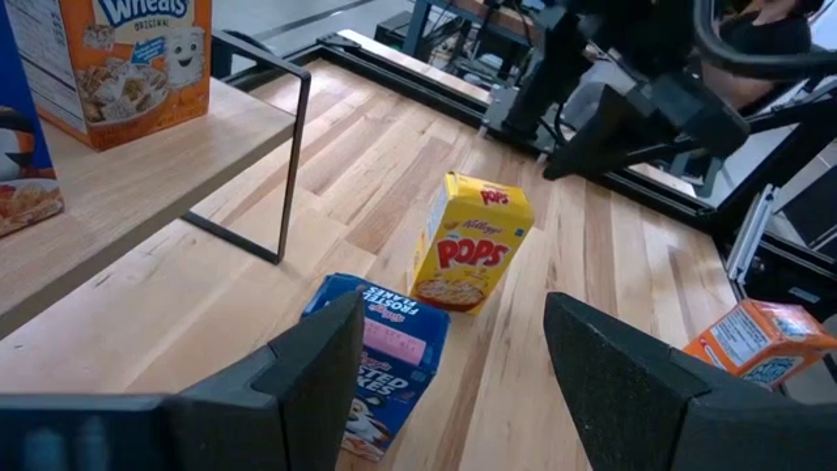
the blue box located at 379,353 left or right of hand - left
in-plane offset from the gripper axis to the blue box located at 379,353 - 31 mm to the left, 69 mm down
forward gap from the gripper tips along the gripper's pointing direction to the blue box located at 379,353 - 81 mm
